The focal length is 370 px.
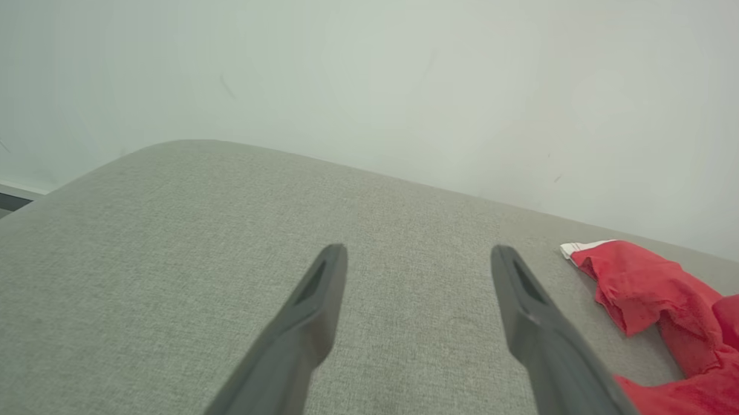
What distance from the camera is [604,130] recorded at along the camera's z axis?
21.84 inches

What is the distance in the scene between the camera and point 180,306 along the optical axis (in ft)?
0.754

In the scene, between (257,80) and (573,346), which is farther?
(257,80)

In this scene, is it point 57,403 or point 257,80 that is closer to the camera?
point 57,403

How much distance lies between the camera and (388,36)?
543 mm

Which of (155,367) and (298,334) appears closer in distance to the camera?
(298,334)

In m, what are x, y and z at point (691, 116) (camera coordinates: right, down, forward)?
(0.514, -0.147, 0.525)

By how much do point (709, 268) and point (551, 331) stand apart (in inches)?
19.83

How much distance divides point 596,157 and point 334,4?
1.575 ft

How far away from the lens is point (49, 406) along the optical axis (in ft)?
0.566

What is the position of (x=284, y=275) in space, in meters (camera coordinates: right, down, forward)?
(-0.060, 0.048, 0.261)

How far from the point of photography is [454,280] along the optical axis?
0.911 ft

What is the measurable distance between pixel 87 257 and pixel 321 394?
0.630ft

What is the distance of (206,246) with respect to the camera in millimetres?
280

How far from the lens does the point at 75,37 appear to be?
0.613 meters

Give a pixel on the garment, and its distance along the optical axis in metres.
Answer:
[732, 378], 0.193 metres

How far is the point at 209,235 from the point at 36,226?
0.129 meters

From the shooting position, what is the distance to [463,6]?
1.676ft
